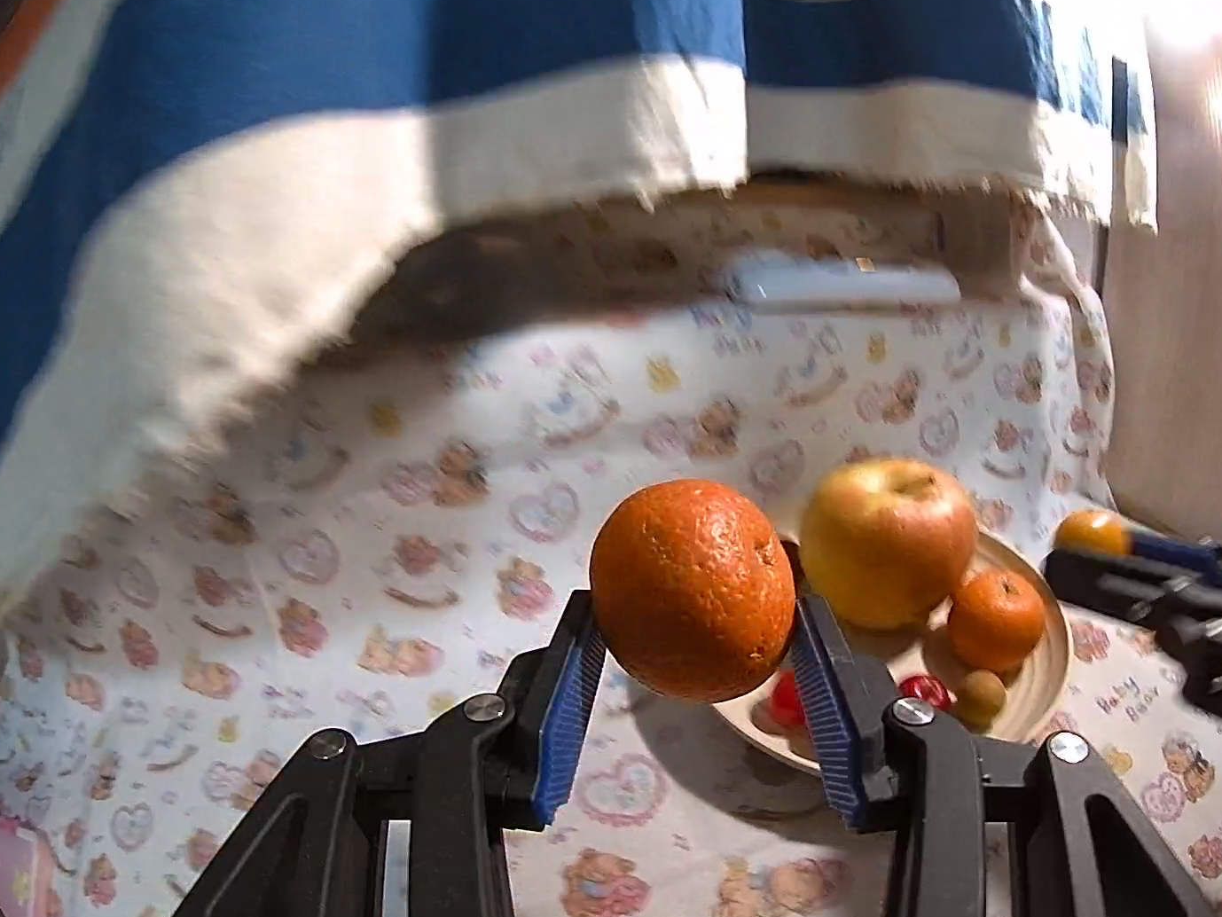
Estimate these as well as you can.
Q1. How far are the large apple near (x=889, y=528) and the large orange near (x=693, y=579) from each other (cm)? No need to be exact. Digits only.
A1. 15

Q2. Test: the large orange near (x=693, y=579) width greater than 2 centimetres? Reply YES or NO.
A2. YES

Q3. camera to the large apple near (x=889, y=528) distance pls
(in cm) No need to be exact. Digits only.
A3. 22

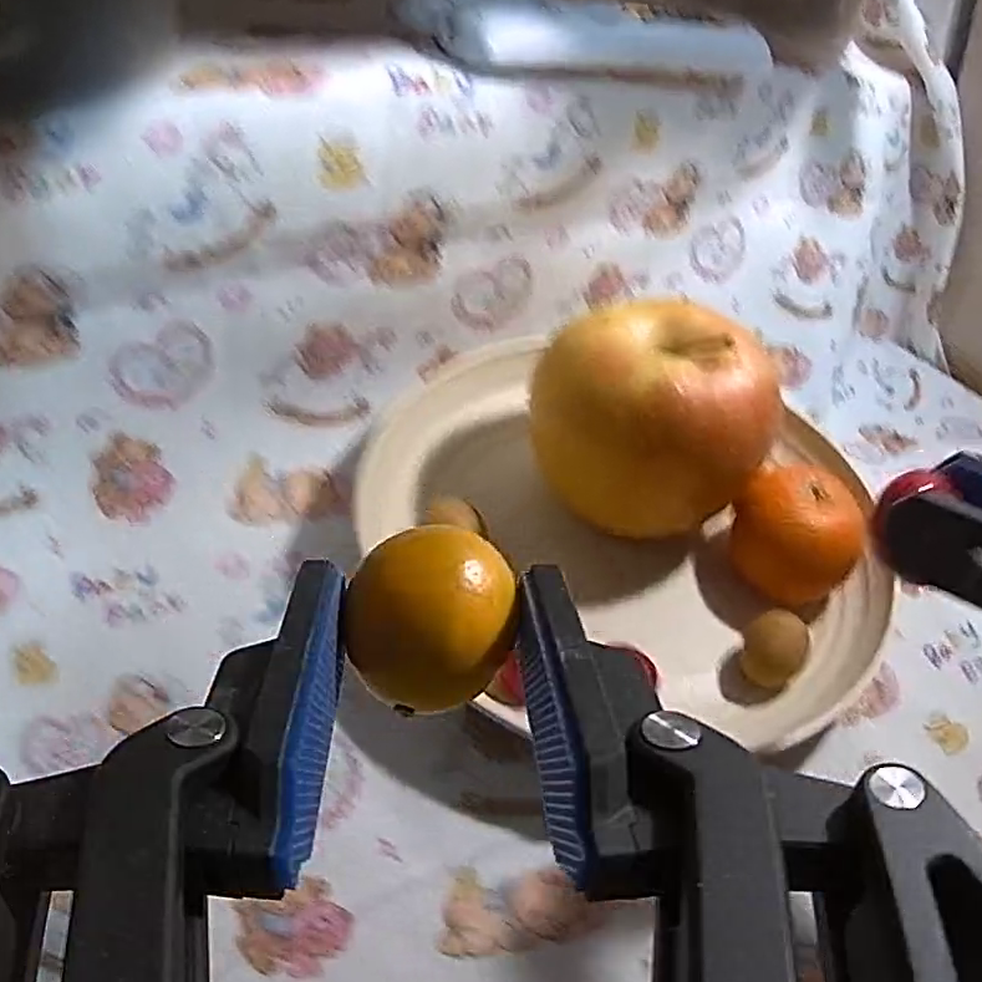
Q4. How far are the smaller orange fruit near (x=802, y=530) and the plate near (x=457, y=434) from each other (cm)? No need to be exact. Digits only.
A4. 14

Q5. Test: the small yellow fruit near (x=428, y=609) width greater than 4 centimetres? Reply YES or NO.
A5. NO

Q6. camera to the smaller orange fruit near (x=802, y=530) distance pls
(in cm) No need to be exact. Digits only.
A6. 23

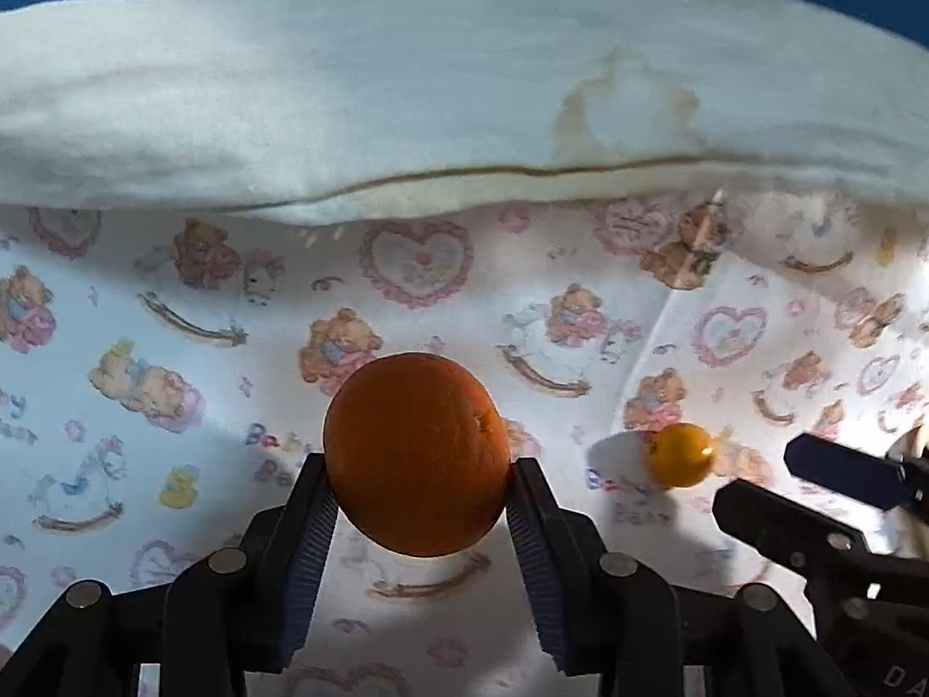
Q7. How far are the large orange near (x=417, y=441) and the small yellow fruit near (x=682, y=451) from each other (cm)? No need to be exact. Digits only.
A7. 13

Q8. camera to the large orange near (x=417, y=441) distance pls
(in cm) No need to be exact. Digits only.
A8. 10

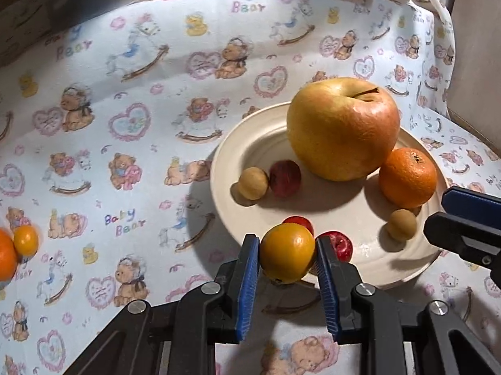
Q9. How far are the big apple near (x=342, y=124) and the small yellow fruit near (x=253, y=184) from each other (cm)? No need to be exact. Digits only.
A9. 8

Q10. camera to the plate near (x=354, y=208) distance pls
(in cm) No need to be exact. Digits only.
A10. 19

